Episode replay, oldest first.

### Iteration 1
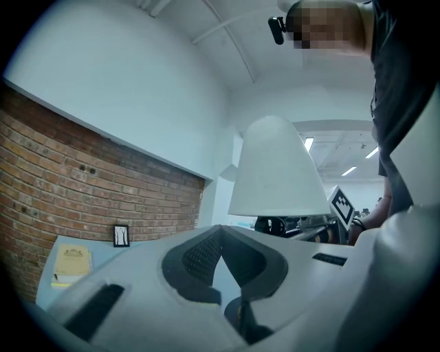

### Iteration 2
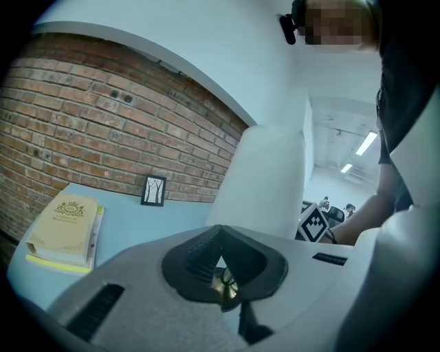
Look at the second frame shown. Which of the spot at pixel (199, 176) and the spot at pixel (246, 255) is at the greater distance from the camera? The spot at pixel (199, 176), it's more distant.

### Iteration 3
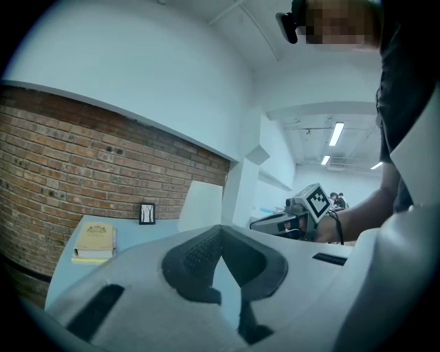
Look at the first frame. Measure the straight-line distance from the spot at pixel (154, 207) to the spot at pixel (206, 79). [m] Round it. Looks like 1.67 m.
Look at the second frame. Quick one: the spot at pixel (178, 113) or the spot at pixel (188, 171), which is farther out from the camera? Farther: the spot at pixel (188, 171)
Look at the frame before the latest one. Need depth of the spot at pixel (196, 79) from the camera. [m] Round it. I'd estimate 0.41 m.
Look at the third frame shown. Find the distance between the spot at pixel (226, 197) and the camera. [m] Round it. Looks like 1.22 m.
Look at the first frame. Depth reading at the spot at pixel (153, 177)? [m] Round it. Around 0.77 m.
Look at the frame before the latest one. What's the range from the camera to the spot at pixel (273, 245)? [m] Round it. It's 0.06 m away.
